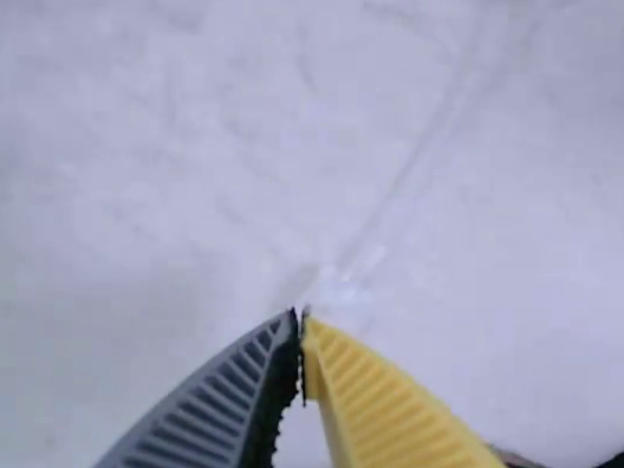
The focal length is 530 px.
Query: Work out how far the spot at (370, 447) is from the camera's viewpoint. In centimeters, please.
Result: 9.0 centimeters.
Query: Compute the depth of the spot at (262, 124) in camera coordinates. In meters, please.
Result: 0.164 meters.
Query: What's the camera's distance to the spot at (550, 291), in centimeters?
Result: 16.3 centimeters.
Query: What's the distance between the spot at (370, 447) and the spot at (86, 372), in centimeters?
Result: 13.1 centimeters.
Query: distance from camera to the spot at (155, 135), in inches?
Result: 6.6 inches.
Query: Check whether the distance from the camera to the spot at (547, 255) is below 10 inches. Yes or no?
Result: Yes.
